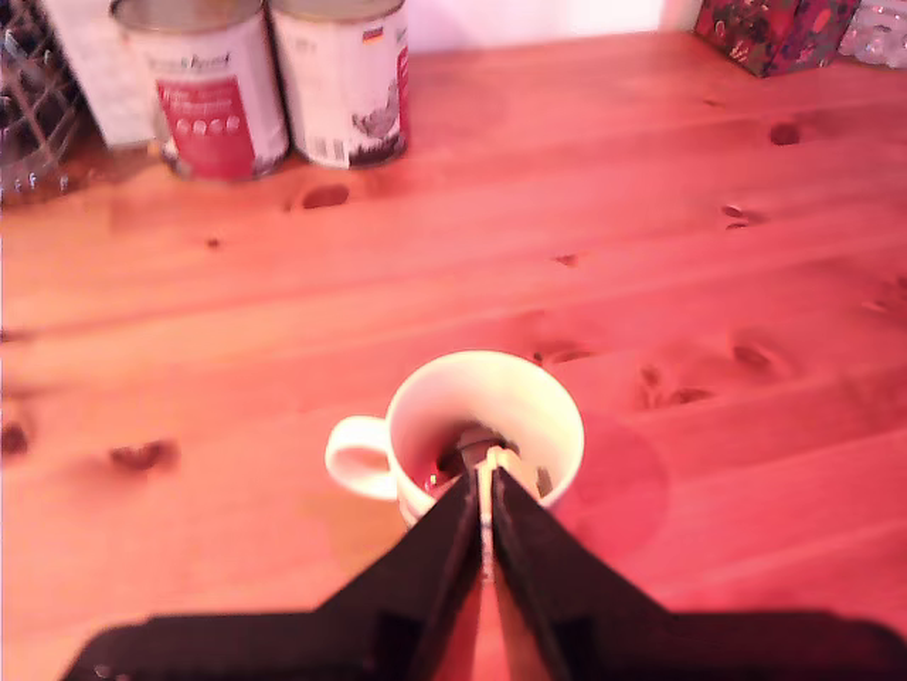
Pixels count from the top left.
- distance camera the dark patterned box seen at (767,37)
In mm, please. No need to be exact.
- 633mm.
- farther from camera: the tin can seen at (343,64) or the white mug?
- The tin can.
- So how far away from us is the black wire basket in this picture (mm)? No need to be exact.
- 475mm.
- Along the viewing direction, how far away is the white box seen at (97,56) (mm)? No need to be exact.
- 469mm.
